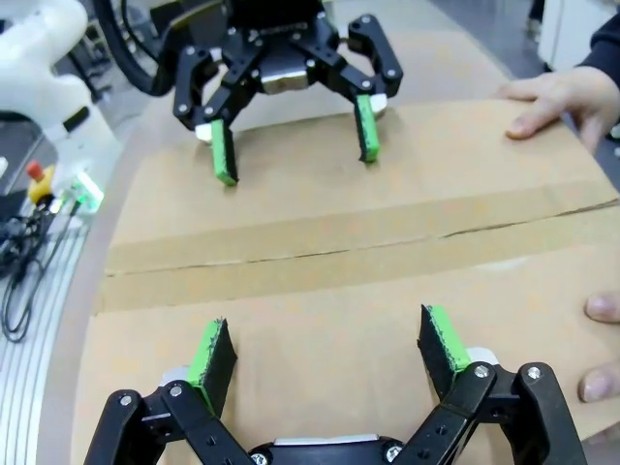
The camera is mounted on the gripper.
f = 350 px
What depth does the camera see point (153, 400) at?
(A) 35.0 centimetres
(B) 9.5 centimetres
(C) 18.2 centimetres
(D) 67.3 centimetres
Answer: B
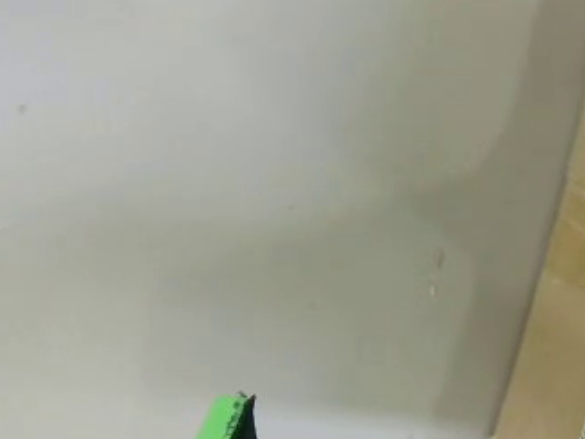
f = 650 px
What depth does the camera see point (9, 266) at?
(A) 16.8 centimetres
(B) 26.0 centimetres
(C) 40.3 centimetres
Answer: B
